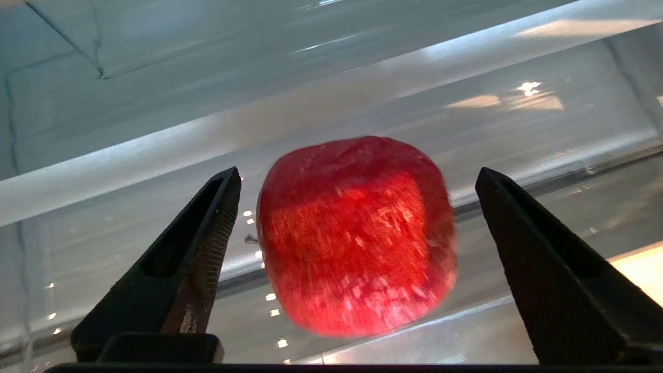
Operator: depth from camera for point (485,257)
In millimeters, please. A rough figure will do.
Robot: 232 mm
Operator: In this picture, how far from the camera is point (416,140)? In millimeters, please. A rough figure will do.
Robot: 204 mm
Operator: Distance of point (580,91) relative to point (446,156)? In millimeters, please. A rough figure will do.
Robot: 90 mm
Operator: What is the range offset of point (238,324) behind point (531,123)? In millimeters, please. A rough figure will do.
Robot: 31 mm
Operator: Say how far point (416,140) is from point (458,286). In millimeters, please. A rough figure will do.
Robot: 105 mm
